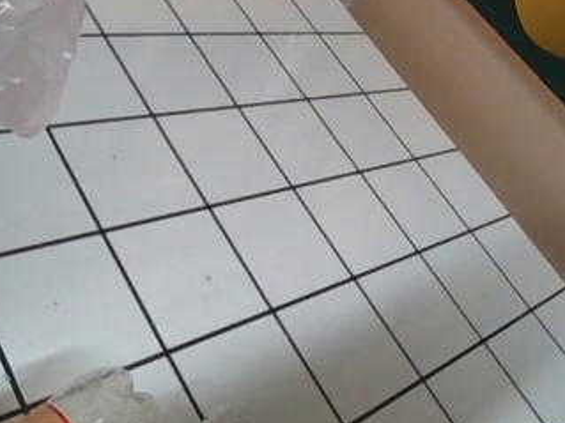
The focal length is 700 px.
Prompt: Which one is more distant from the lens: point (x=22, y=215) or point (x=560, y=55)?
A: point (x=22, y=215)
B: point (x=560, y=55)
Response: B

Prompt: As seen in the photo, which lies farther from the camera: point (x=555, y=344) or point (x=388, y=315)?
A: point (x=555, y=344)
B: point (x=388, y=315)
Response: A

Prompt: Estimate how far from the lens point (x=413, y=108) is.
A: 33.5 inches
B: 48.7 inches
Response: A

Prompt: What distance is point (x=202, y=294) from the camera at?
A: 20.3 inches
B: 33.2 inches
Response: A

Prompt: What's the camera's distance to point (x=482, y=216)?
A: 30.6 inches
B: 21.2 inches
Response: A

